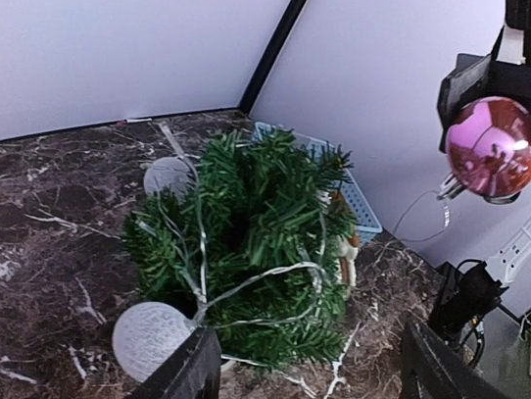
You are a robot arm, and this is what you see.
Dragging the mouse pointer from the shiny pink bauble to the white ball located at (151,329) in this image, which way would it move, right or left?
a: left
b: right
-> a
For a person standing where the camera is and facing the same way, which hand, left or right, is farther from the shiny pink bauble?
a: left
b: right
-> a
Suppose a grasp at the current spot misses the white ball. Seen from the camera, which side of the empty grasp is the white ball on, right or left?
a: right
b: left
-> b
